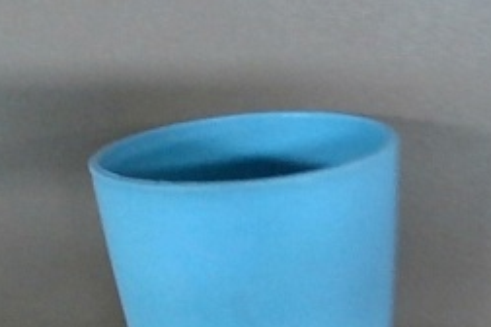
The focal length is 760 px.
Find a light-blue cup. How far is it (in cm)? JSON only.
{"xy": [250, 224], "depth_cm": 17.0}
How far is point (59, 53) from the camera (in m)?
0.229
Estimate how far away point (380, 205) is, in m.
0.194
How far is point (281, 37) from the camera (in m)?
0.224
